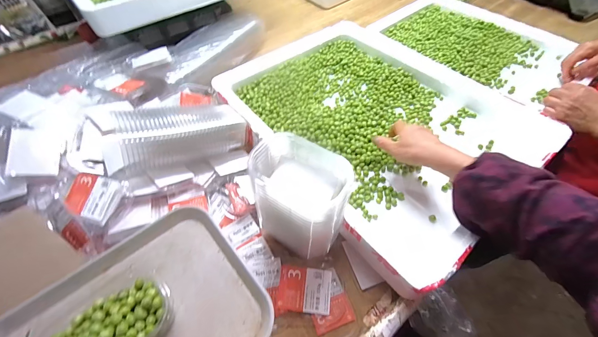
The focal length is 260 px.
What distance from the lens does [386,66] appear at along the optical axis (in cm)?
67.9

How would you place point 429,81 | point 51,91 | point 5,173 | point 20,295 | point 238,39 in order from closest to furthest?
point 20,295
point 5,173
point 51,91
point 429,81
point 238,39

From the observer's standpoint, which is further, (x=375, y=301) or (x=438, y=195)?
(x=438, y=195)

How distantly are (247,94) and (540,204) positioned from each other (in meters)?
0.568

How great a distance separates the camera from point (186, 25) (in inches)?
30.51

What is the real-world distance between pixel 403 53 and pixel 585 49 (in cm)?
39.8

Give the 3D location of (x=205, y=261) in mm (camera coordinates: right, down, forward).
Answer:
(-124, 124, 352)

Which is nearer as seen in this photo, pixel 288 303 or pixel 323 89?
pixel 288 303

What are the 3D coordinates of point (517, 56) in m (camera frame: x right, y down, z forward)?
(0.611, -0.313, 0.738)

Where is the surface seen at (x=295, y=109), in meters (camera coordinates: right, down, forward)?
(-0.008, -0.132, 0.586)

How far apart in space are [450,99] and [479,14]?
18.18 inches

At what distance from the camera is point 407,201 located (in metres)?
0.464

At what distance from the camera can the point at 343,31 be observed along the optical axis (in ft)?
2.532

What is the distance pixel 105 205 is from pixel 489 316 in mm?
1366

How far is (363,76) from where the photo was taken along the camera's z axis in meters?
0.669

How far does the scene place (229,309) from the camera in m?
0.318

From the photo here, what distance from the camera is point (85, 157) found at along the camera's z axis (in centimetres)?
46.2

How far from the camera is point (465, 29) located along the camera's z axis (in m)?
0.784

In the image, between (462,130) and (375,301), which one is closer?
(375,301)

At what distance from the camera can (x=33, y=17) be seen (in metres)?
1.103

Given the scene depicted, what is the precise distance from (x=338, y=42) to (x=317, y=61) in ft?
0.352

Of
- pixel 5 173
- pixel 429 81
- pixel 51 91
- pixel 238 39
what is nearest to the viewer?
pixel 5 173

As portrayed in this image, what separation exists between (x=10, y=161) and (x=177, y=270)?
0.325 meters
